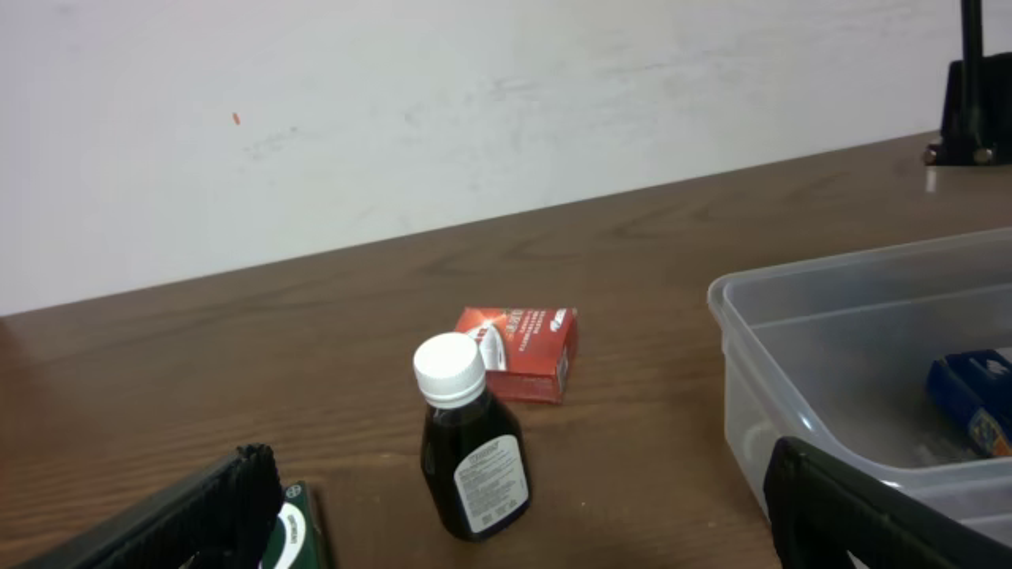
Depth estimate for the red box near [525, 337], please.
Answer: Approximately 350 millimetres.
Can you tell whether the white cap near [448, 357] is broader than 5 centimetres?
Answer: Nope.
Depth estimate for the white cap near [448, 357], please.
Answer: Approximately 221 millimetres.
